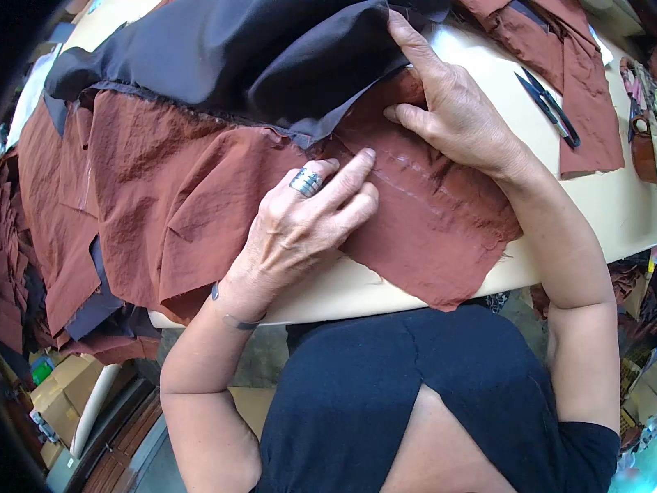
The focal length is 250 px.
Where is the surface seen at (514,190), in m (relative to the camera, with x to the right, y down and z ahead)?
(0.131, -0.043, 0.141)

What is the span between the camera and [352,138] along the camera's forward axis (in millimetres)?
197

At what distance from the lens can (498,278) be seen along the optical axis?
0.671 ft

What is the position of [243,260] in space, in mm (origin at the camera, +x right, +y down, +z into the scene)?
(-68, 11, 191)

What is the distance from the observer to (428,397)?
0.510 ft

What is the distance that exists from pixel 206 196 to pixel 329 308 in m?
0.154

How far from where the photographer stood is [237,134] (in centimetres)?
18.5

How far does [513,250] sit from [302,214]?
0.652 feet

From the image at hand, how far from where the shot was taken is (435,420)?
13.7 centimetres

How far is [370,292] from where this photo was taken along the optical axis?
0.228 metres

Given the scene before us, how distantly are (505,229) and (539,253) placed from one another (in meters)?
0.042

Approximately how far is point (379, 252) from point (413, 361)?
0.315ft

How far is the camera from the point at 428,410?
14.6cm

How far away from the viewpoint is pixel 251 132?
0.596 ft

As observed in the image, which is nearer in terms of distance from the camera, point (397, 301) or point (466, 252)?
point (466, 252)

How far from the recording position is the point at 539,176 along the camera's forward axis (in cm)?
12.4

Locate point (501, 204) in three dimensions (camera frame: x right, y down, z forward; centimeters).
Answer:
(15.1, -3.9, 18.2)

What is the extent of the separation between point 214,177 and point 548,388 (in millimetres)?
336

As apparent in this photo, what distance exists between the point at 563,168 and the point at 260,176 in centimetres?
29.4
